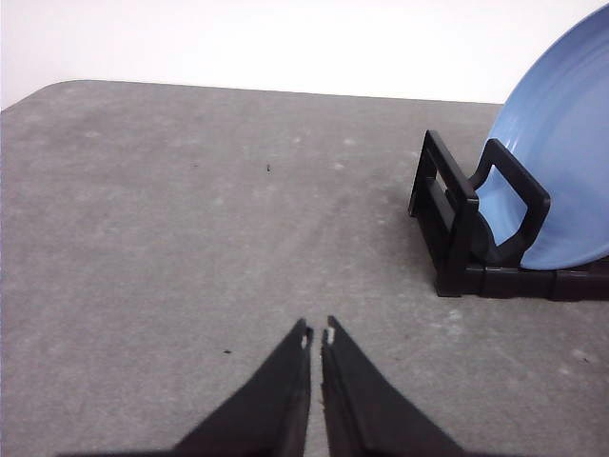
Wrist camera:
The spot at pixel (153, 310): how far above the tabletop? Its height is 0 mm.
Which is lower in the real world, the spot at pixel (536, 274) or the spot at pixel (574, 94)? The spot at pixel (536, 274) is lower.
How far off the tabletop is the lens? It's 206 mm up.
